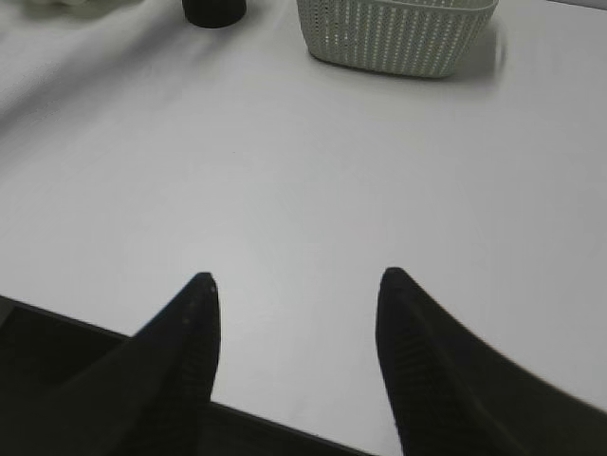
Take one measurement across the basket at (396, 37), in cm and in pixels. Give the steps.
True span: about 17.6 cm
Opposite edges: (304, 38), (475, 38)
Apparent span = 475 - 304 = 171 px
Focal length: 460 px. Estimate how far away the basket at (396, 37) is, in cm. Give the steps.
Distance = focal length * true span / apparent span = 460 * 17.6 / 171 = 47.3 cm
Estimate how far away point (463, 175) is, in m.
0.43
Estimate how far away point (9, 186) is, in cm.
42.3
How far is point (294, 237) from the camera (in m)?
0.39
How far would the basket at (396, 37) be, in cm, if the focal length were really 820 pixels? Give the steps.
Distance = focal length * true span / apparent span = 820 * 17.6 / 171 = 84.4 cm
